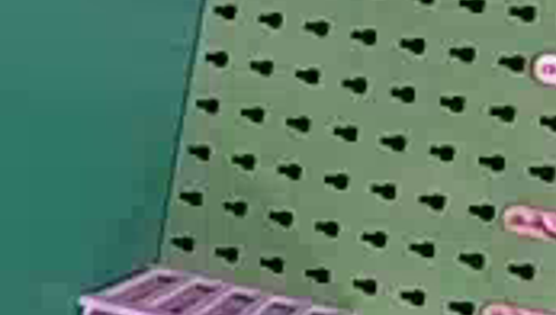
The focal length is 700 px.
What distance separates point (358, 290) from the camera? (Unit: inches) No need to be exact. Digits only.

28

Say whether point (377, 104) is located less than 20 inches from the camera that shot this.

No.

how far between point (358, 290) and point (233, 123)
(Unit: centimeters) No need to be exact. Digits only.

22

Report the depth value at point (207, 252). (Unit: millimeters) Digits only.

743

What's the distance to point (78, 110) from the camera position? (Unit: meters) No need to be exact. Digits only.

0.54

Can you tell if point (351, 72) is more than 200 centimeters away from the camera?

No.

